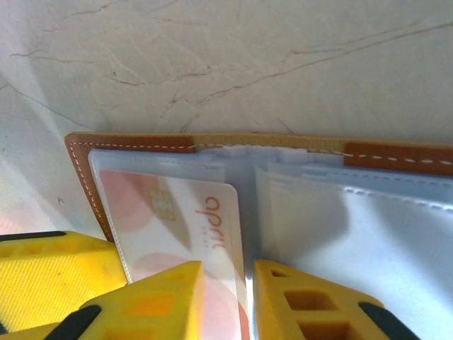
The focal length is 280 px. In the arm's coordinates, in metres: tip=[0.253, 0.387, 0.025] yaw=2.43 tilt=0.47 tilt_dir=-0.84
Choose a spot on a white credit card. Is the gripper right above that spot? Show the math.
White credit card: at (168, 221)
Where the gripper would land: (228, 274)
Error right in the picture: about -0.022 m
Error up in the picture: about 0.015 m
Picture right, in the arm's axes = (cos(yaw), sin(yaw)) = (cos(2.43), sin(2.43)) = (-0.757, 0.653)
Picture up, in the arm's axes = (-sin(yaw), cos(yaw)) = (-0.653, -0.757)
Move = error right * picture right + error up * picture up = -0.022 * (-0.757, 0.653) + 0.015 * (-0.653, -0.757) = (0.007, -0.026) m
Goal = tip + move = (0.253, 0.387) + (0.007, -0.026) = (0.260, 0.361) m
Length of the move = sqrt(0.007^2 + (-0.026)^2) = 0.027 m
Lined up (within 0.02 m)? 0.027 >= 0.02, so no
